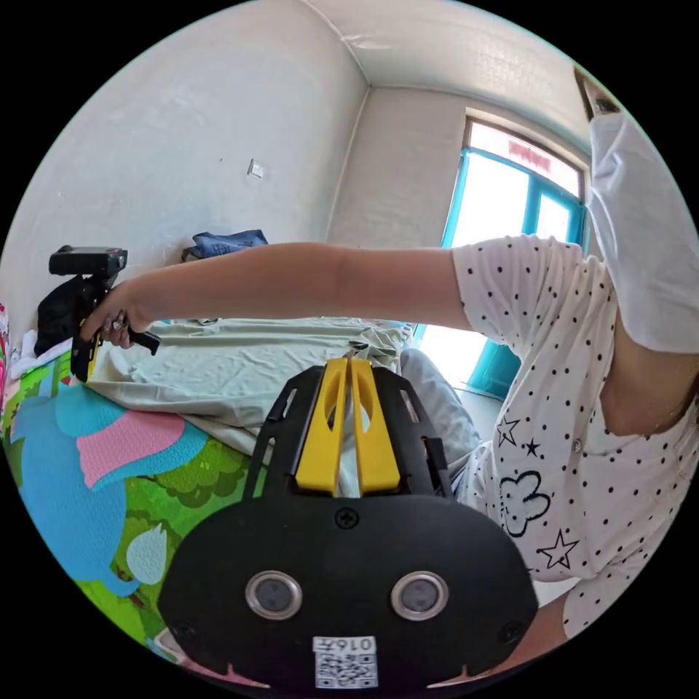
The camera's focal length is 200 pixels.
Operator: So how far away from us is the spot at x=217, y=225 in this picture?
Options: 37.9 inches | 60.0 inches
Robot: 37.9 inches
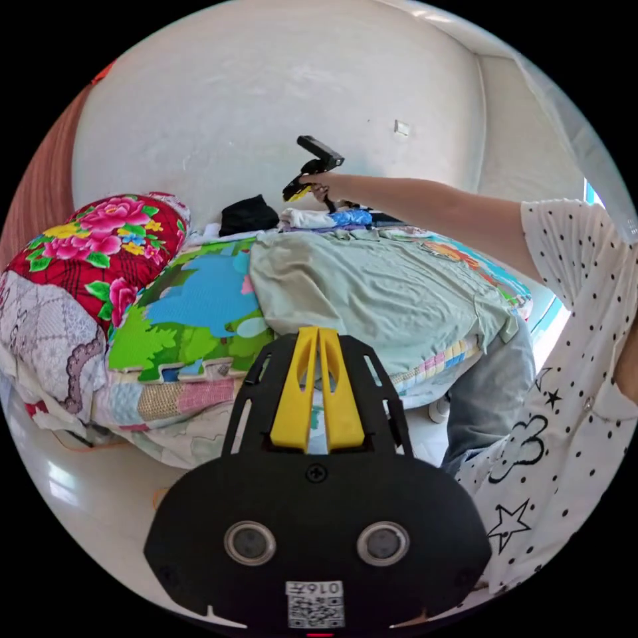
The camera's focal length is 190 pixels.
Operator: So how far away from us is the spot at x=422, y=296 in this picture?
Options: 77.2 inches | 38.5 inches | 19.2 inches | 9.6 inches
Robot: 19.2 inches
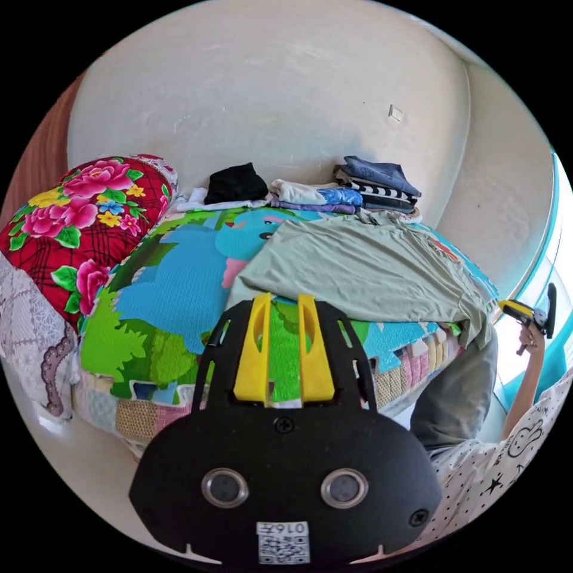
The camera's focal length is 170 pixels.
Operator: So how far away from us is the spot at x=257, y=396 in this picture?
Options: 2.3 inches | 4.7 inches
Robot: 2.3 inches
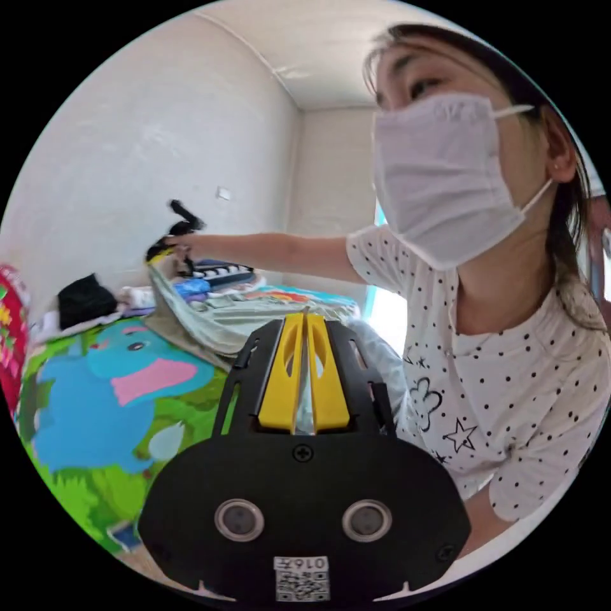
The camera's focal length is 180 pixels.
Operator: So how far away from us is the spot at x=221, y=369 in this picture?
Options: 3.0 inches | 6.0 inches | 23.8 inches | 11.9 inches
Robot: 11.9 inches
